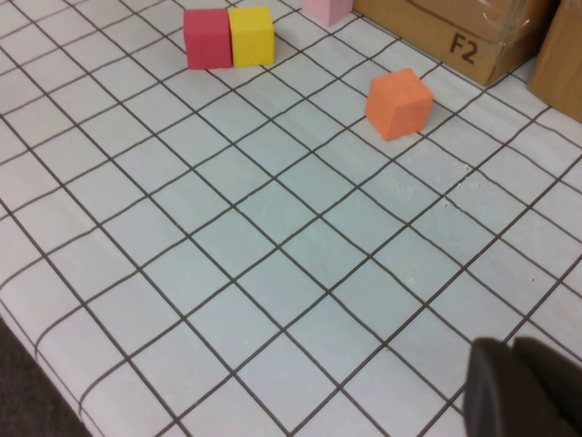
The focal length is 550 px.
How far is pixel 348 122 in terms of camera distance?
0.45 meters

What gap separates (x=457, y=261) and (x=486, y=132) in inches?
5.26

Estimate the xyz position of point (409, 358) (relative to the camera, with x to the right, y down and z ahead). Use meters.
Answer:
(0.073, 0.077, 0.335)

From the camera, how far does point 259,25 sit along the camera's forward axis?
1.521 ft

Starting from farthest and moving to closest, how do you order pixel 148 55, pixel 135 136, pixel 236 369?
1. pixel 148 55
2. pixel 135 136
3. pixel 236 369

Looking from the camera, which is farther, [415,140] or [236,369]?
[415,140]

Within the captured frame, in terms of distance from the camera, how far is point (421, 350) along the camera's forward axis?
13.33 inches

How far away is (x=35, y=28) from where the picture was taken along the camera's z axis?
50.8 cm

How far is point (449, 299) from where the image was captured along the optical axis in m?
0.36

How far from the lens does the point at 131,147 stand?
428 millimetres

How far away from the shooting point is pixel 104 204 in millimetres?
395

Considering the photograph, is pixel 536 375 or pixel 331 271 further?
pixel 331 271

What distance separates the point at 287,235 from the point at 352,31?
24.4cm

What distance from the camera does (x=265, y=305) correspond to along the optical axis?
13.89 inches

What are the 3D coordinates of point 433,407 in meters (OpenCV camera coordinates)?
(0.083, 0.101, 0.319)

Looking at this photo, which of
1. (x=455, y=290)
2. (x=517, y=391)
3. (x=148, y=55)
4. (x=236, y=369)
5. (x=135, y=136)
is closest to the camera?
(x=517, y=391)

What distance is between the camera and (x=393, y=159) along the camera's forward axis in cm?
43.0

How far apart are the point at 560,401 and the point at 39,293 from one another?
331 millimetres

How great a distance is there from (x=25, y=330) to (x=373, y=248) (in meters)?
0.23

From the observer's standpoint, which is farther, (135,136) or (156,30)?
(156,30)

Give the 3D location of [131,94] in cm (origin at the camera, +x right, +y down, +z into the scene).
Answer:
(-13.2, -11.4, 46.3)

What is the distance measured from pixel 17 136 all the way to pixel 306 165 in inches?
8.82

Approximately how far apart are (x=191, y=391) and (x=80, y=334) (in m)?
0.08
